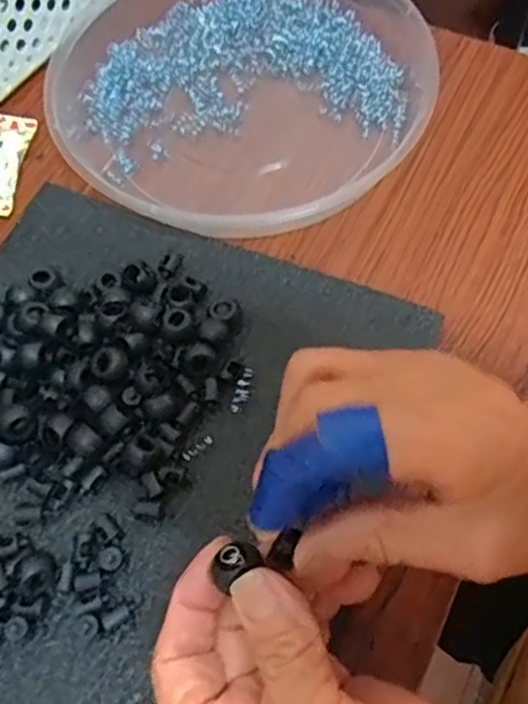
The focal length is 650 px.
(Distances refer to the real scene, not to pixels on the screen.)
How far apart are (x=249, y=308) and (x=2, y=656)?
0.646ft

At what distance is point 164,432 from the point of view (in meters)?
0.32

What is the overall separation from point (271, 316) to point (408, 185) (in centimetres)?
12.4

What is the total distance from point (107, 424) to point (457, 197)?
24.0 cm

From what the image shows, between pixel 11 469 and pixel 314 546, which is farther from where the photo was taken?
pixel 11 469

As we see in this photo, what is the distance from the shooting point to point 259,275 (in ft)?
1.18

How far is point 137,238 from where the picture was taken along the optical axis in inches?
14.94

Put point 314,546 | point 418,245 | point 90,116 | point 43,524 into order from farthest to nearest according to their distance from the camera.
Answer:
point 90,116, point 418,245, point 43,524, point 314,546

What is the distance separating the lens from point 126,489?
0.32 metres

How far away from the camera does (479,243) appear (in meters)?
0.37

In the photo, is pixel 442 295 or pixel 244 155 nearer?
pixel 442 295

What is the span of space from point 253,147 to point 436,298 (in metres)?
0.15

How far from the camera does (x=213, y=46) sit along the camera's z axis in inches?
17.54

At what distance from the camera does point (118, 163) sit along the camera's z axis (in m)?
0.41

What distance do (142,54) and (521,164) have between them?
26.2cm

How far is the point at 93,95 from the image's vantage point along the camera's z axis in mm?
424

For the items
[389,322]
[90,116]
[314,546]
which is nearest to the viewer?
[314,546]

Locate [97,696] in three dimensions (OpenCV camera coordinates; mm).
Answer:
(-69, 143, 278)

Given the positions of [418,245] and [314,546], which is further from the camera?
[418,245]

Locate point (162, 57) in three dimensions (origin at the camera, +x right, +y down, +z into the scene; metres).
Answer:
(-0.069, -0.201, 0.443)

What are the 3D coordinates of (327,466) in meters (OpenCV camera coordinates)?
(0.018, 0.032, 0.183)

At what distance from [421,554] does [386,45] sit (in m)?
0.36

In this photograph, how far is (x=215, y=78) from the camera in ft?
1.41
